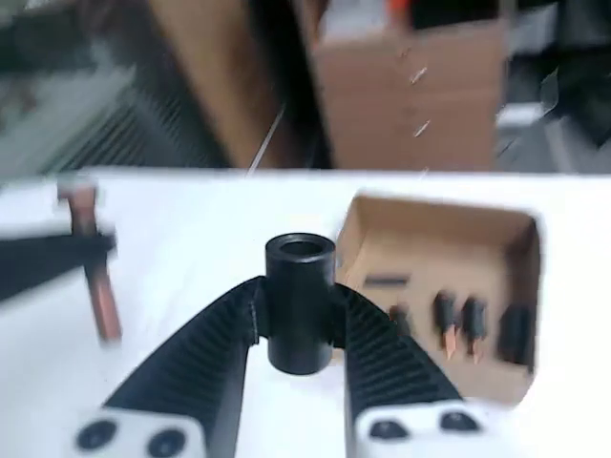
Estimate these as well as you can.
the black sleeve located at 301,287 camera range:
12.7 cm
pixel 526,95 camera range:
242.8 cm
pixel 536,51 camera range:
242.2 cm
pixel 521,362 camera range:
38.1 cm
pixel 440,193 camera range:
58.3 cm
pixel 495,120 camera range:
151.8 cm
